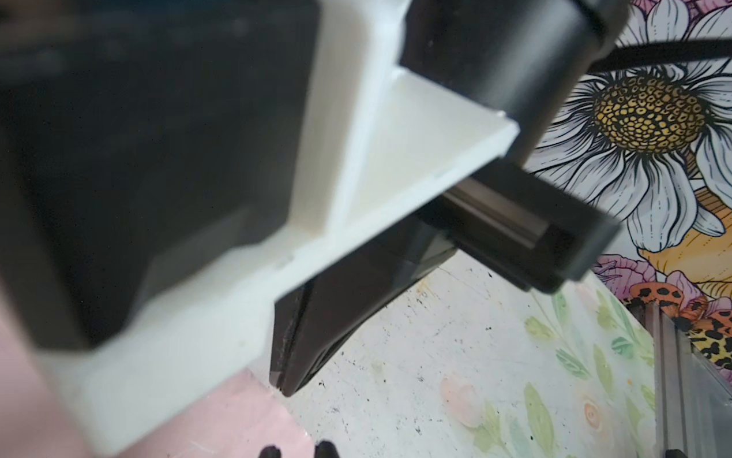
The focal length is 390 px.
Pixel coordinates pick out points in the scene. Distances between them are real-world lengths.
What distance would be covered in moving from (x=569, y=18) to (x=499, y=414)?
301 mm

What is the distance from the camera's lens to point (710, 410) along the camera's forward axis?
0.537 m

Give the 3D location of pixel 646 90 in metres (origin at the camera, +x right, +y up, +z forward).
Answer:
(0.309, 0.145, 0.510)

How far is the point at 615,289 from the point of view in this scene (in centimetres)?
62.7

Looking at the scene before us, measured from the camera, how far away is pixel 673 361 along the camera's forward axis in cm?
55.6

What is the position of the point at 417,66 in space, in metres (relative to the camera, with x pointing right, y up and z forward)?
(0.011, 0.034, 0.093)

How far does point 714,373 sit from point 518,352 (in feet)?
1.306

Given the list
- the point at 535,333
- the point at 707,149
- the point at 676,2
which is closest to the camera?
the point at 535,333

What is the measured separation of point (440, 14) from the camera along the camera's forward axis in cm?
9.1

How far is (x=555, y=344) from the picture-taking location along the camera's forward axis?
42.1 centimetres

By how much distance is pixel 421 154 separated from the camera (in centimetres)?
6.9

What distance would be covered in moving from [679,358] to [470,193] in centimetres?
62.7

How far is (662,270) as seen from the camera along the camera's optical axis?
1.932 ft

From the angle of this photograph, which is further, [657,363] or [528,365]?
[657,363]

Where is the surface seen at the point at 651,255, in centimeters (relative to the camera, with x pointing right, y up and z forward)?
(36.8, -3.5, 58.7)

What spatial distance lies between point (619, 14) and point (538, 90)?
2.5cm

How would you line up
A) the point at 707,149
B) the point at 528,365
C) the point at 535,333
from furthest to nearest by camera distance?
the point at 707,149 → the point at 535,333 → the point at 528,365

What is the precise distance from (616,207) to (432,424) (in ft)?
1.413

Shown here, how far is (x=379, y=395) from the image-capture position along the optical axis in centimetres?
26.6

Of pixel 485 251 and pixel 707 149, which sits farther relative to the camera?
pixel 707 149

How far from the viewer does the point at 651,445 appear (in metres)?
0.433

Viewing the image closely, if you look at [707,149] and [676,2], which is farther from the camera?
[707,149]

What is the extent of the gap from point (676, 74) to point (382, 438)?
0.488 meters
